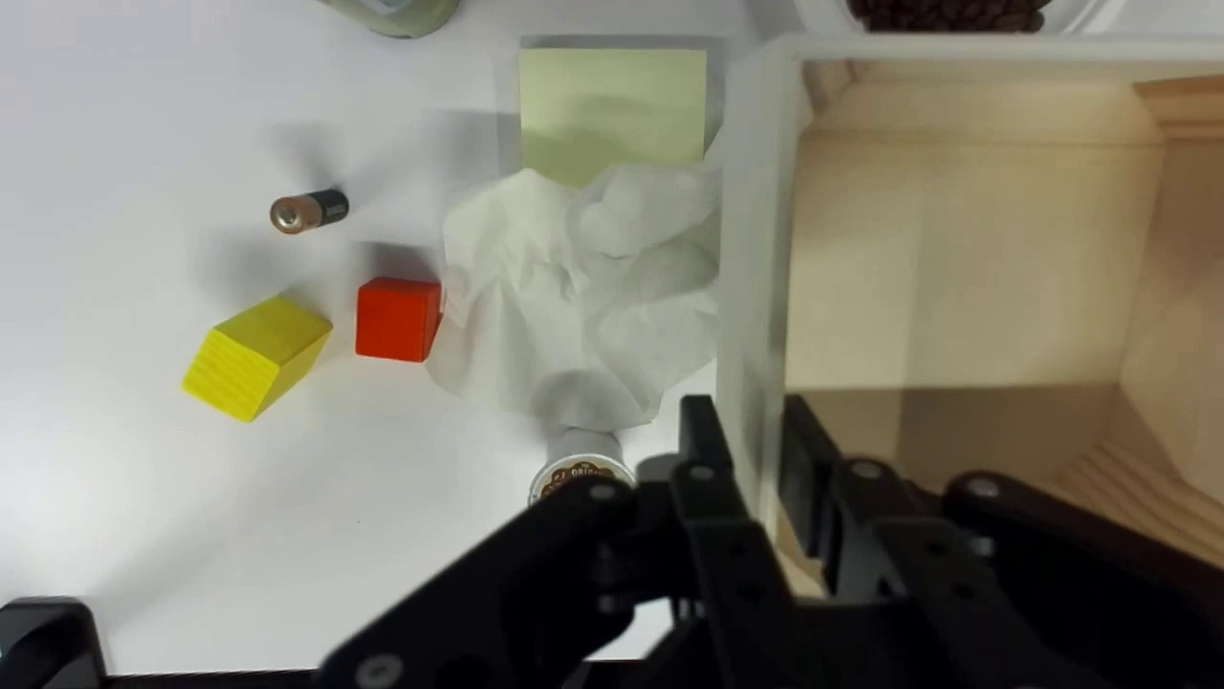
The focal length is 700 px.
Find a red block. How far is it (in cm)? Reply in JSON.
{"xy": [397, 302], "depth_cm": 28.3}
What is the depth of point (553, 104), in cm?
28.2
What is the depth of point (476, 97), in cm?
28.8
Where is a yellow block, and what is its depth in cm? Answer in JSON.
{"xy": [261, 350], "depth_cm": 25.9}
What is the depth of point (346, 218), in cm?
30.0
